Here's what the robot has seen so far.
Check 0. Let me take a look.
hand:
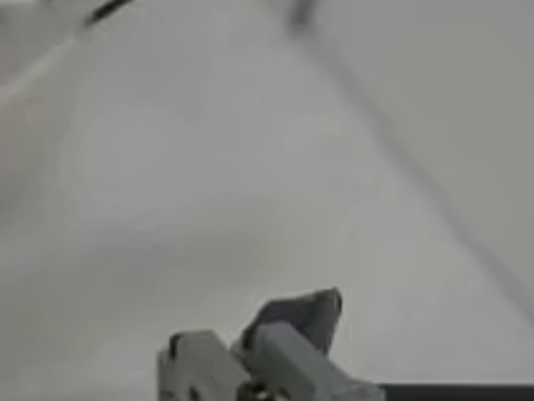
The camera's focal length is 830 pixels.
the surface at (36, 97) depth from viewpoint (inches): 18
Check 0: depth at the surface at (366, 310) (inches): 18
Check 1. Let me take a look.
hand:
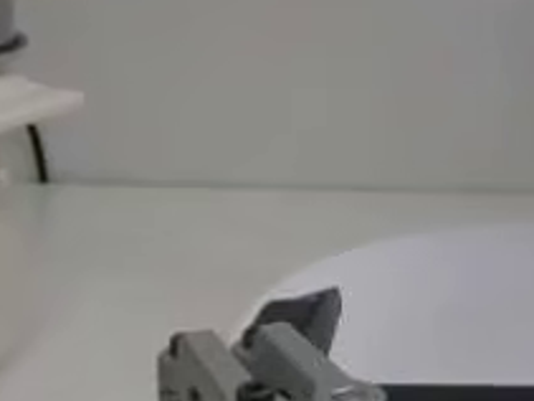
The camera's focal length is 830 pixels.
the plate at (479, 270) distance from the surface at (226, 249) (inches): 7
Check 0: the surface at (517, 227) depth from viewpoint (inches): 21
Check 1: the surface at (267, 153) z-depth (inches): 28
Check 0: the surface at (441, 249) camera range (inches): 19
